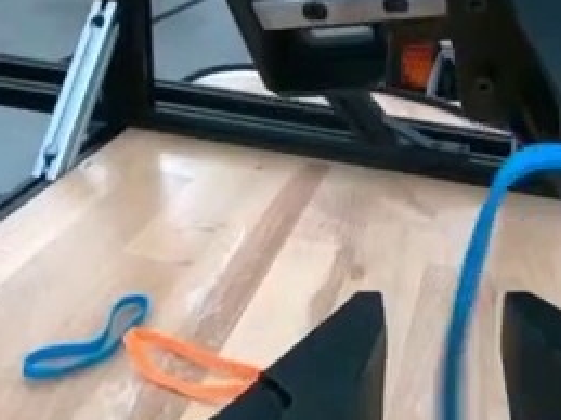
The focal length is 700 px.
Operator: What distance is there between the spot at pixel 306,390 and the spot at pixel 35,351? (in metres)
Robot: Straight-line distance, the spot at pixel 306,390 to the spot at pixel 35,351: 0.320 m.
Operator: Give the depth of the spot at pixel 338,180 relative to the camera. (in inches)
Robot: The spot at pixel 338,180 has a depth from the camera of 21.6 in.
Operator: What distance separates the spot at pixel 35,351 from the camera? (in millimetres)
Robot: From where the picture was taken, the spot at pixel 35,351 is about 364 mm away.
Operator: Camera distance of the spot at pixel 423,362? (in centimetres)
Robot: In this image, the depth of the spot at pixel 423,362 is roughly 36.5 cm.
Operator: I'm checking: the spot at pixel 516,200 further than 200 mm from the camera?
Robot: yes
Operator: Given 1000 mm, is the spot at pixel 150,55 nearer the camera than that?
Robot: yes
